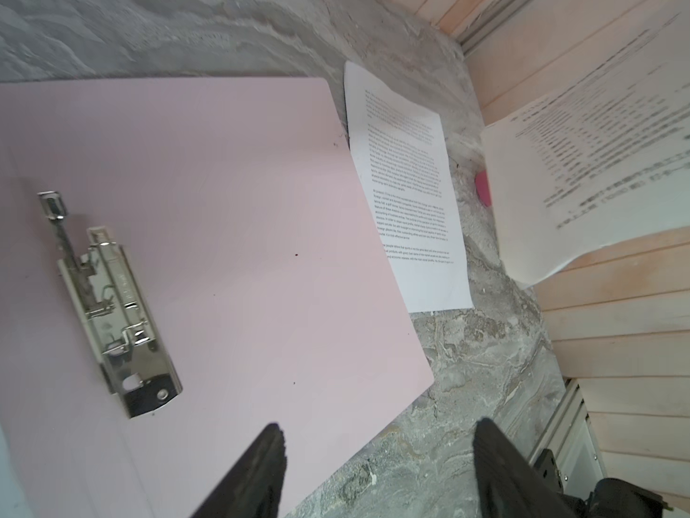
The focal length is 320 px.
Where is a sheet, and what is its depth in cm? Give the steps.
Pixel: (398, 148)
Endpoints: (384, 84), (431, 310)
Apparent size = sqrt((431 - 384)**2 + (310 - 84)**2) = 231 px
True size ~ 30.3 cm
Depth = focal length * true size / apparent size = 320 * 30.3 / 231 = 42.0 cm
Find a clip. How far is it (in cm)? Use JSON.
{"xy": [128, 349], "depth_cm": 19.4}
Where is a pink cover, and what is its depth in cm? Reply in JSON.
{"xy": [213, 170], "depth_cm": 25.6}
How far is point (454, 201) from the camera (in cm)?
50.4
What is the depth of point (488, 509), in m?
0.08
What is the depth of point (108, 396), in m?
0.19
